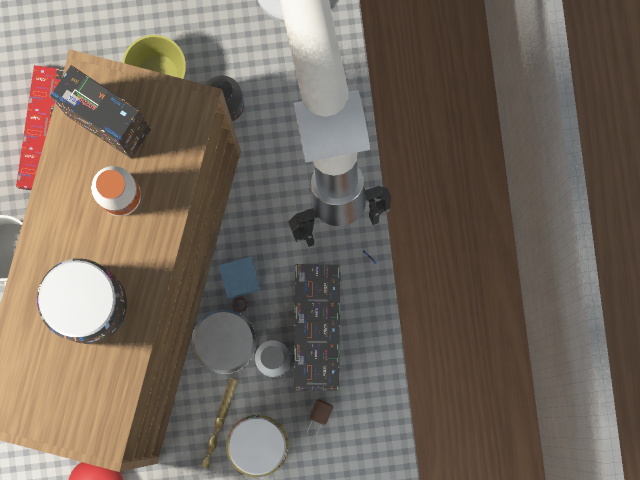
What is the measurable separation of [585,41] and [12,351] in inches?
73.36

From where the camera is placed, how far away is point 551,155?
12.384 ft

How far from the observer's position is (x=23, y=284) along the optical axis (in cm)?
301.1

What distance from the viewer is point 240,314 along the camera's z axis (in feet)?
12.01

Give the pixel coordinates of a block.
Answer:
(239, 277)

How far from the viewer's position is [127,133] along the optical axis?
9.381 feet

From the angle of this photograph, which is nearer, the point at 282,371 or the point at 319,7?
the point at 319,7

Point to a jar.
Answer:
(257, 445)

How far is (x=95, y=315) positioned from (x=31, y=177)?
82.5 centimetres

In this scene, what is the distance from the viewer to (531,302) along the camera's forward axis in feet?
14.53

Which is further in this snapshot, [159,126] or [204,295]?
[204,295]

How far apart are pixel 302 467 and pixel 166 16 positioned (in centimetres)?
63.0

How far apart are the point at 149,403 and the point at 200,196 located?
0.30 m

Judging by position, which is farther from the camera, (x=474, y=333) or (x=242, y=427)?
(x=474, y=333)

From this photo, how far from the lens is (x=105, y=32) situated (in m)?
3.72

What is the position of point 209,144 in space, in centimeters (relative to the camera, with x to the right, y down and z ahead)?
(-12.7, -11.0, 319.0)

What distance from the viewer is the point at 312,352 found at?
346.6cm

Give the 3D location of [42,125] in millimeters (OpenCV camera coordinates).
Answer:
(-368, -152, 3673)

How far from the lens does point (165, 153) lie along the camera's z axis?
3020mm
